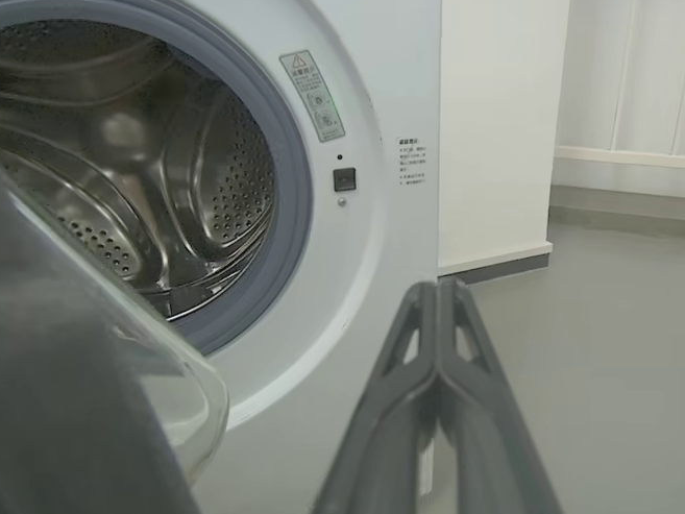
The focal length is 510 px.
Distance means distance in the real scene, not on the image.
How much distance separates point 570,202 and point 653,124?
0.416 metres

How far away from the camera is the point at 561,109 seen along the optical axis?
1805 mm

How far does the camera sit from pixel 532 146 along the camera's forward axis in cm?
124.3

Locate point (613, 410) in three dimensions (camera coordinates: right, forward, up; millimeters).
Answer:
(478, 841, -276)

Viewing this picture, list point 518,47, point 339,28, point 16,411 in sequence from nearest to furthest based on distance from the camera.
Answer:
point 16,411
point 339,28
point 518,47

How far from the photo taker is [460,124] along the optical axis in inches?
45.70

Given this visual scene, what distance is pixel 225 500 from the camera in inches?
23.19

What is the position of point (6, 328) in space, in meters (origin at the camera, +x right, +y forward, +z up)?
(-0.054, 0.094, -0.012)

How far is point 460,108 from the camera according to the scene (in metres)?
1.147

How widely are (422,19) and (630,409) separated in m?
0.755

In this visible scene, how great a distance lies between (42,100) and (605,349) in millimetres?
1048

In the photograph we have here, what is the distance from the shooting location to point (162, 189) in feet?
2.785

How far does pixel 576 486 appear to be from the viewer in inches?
27.91

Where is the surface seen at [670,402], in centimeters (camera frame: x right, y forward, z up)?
(59.1, 83.5, -26.8)

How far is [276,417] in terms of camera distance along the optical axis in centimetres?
57.0

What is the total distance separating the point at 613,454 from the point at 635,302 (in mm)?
550

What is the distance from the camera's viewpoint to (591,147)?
5.890 ft

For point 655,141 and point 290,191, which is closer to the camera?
point 290,191

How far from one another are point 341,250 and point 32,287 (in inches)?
17.53

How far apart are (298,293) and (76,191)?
0.437 m

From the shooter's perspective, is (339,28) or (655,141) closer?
(339,28)

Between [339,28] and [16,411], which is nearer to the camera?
[16,411]

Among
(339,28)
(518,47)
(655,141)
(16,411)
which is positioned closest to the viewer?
(16,411)
